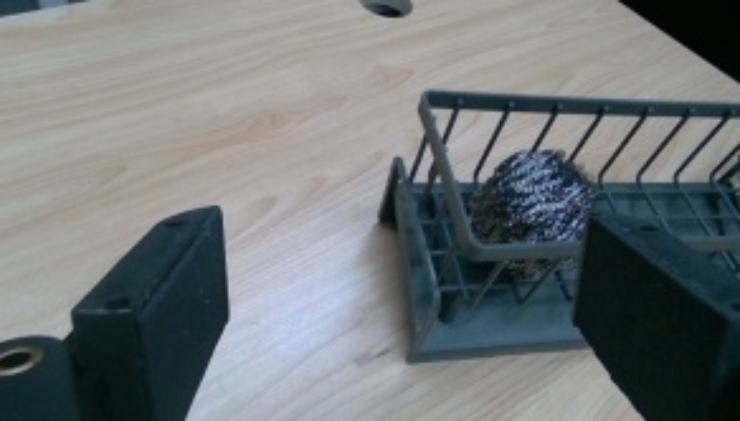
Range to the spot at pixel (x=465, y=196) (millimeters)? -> The spot at pixel (x=465, y=196) sits about 315 mm away.
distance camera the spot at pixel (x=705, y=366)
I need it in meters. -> That's 0.071 m.
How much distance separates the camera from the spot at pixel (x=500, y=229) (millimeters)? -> That's 250 mm.
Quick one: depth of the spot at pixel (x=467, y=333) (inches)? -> Around 11.3 in.
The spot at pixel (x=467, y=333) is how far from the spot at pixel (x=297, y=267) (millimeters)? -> Around 99 mm.
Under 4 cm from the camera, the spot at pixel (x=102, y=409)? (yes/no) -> no
